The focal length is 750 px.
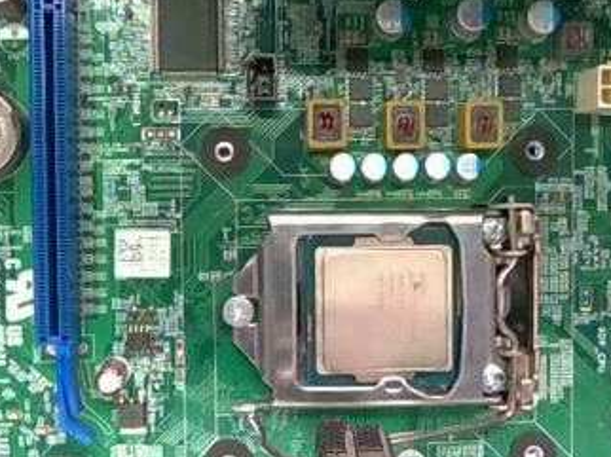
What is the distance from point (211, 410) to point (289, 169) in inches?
2.40

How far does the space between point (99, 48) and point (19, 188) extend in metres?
0.04

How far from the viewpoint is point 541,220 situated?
18.4 cm

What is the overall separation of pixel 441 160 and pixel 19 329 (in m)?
0.11

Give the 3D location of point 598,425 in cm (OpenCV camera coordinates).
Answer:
(7.3, 4.9, 18.6)

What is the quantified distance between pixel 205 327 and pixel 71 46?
7.2cm

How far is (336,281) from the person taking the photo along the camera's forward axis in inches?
6.96

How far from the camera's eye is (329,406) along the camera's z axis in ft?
0.58

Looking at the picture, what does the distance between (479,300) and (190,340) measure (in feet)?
0.23

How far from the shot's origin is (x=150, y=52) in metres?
0.18

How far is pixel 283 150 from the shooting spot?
180 millimetres

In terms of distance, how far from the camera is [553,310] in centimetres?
18.5

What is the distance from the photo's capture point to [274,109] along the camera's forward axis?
0.18 m

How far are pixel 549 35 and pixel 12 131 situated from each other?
0.415ft

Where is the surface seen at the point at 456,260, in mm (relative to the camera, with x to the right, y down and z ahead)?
(36, 8, 180)

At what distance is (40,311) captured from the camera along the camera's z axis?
0.555ft

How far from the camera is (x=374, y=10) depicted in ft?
0.58

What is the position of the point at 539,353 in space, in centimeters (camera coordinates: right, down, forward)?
(5.8, 3.1, 18.5)
